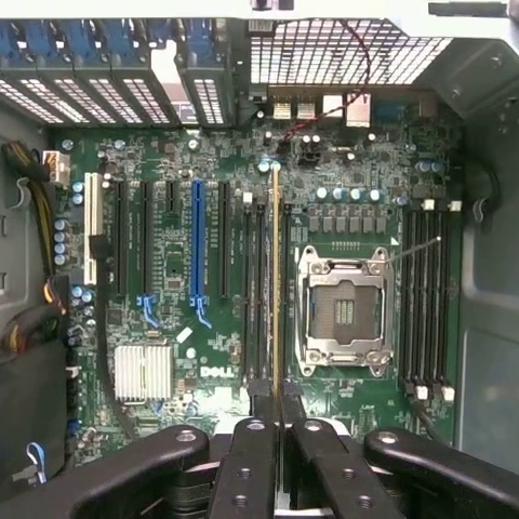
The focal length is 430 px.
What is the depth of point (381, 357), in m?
0.335
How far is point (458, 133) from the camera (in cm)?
33.3
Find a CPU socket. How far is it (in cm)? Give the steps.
Pixel: (344, 313)
Opposite edges: (344, 258), (344, 366)
Span in the image = 366 − 258 = 108 px
Actual span ≈ 8.4 cm
Depth = focal length × actual span ÷ span in the image = 430 × 8.4 ÷ 108 = 33.4 cm
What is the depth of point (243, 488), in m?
0.079
